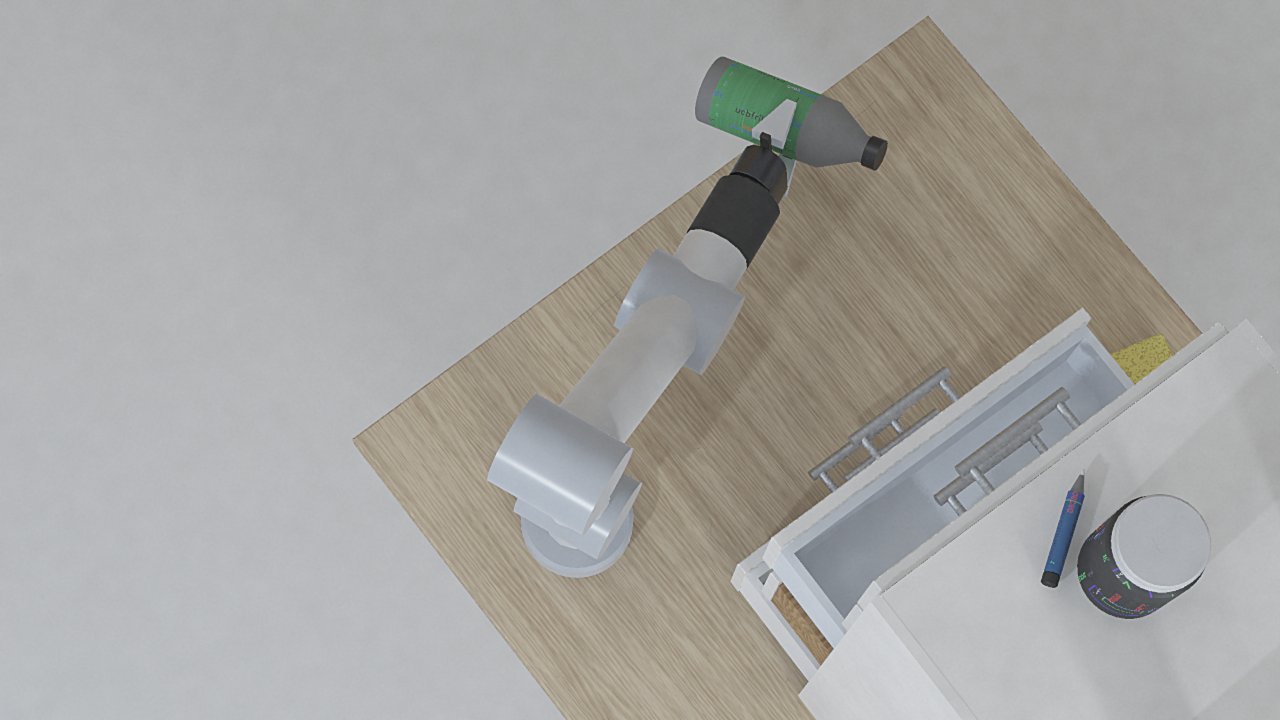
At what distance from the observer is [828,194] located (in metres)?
2.42

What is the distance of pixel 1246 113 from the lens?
10.763 feet

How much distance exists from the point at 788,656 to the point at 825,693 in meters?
0.15

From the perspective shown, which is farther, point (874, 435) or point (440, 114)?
point (440, 114)

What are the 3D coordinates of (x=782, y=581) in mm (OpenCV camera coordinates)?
(124, 193, 2092)

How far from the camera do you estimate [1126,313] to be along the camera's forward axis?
7.884ft

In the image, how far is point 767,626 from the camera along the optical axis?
7.539 ft

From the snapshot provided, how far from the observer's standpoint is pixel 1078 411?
213.7cm

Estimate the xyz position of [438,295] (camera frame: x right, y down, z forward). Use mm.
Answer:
(-266, -85, 3177)

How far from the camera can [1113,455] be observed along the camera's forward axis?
70.61 inches

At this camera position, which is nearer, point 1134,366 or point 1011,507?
point 1011,507

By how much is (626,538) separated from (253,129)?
45.90 inches

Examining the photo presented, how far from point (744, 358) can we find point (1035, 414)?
1.845ft

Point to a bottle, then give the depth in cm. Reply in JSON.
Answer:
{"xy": [811, 126], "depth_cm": 221.0}

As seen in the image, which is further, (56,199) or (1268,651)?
(56,199)

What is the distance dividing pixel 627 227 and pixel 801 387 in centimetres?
87.9

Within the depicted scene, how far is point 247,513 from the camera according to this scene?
10.147 ft

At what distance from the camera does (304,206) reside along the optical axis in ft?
10.51
